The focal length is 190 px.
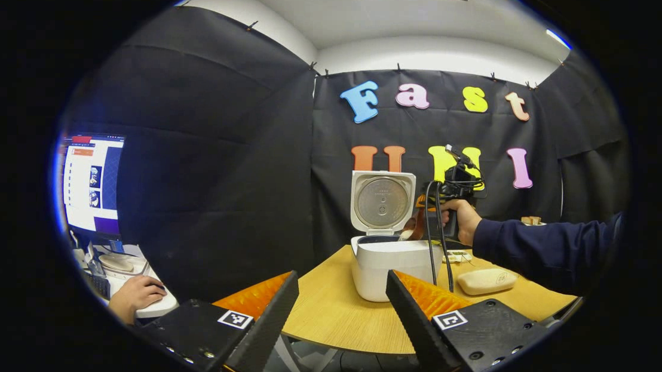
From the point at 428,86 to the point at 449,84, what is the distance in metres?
0.17

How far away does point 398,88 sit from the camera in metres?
1.08

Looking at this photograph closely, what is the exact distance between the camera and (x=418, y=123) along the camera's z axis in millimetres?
1028

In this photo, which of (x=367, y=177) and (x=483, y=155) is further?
(x=483, y=155)

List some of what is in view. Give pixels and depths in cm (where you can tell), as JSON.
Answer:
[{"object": "monitor", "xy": [93, 181]}, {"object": "white rice cooker", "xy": [381, 265], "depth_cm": 35.7}, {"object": "wooden table", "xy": [333, 319], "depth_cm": 30.6}]

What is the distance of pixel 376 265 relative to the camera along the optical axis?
14.16 inches

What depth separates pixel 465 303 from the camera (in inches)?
2.61

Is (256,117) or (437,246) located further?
(256,117)

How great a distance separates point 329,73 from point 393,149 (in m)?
0.89

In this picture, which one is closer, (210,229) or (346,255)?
(210,229)

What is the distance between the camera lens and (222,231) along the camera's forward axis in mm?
693

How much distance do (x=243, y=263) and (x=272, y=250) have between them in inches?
7.26

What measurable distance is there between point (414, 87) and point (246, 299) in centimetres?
141.4

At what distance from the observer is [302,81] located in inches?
43.53

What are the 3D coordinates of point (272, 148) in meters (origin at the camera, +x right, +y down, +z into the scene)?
(-0.306, -0.221, 0.942)

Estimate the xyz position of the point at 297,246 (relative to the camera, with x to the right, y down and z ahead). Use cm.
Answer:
(-20.0, 39.8, 105.3)

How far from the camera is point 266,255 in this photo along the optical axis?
0.87m

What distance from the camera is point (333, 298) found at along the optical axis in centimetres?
40.3
